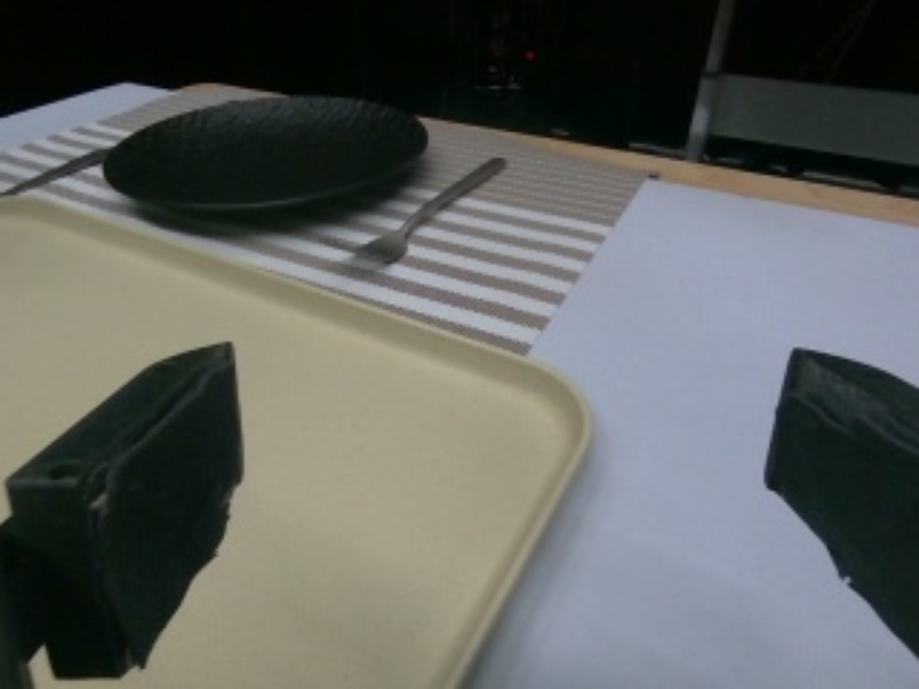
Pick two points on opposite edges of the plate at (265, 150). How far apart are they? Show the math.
Real span ≈ 20.4 cm
Edge pixels: (104, 171), (426, 135)
Span in pixels = √((426 - 104)² + (171 - 135)²) = 324 px
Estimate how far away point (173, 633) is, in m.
0.17
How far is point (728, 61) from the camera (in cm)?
150.0
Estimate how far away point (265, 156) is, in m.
0.43
